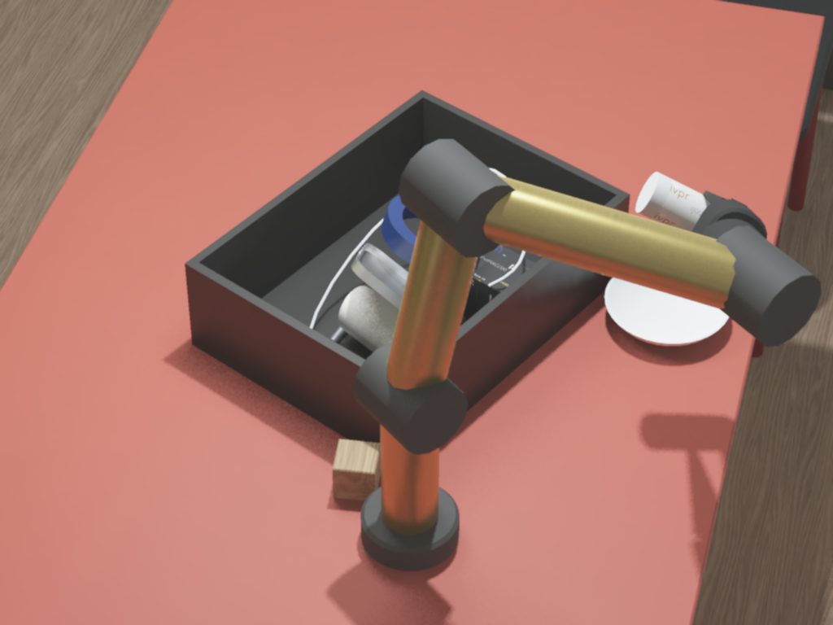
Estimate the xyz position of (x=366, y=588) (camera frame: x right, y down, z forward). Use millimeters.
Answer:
(-50, 274, 2209)

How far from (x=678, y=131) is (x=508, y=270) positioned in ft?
1.367

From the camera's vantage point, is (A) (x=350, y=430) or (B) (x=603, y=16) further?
(B) (x=603, y=16)

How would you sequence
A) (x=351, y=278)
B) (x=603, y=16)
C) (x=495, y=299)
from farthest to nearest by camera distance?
(x=603, y=16) → (x=351, y=278) → (x=495, y=299)

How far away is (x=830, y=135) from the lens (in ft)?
13.046

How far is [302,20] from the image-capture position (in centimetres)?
291.9

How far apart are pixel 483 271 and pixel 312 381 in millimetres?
239

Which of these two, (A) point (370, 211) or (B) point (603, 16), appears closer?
(A) point (370, 211)

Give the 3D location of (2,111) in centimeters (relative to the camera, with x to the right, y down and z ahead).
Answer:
(-74.9, -36.4, 402.3)

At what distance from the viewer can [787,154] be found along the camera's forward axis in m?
2.716

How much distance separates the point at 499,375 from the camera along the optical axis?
2415 mm

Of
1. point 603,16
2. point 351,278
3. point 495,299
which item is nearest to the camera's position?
point 495,299

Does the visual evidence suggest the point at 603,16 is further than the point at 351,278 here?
Yes

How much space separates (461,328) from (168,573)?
39.2 cm

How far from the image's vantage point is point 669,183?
222.8cm

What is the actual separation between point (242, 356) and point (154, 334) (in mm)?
125

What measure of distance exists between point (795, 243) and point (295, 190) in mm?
1499

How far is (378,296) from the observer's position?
2.421 metres

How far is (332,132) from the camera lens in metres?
2.746

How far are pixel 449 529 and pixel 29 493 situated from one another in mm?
442

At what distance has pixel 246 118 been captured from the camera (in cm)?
276.6

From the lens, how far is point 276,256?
2.503 metres

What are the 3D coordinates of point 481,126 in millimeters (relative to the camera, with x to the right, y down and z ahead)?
(75, -214, 2561)
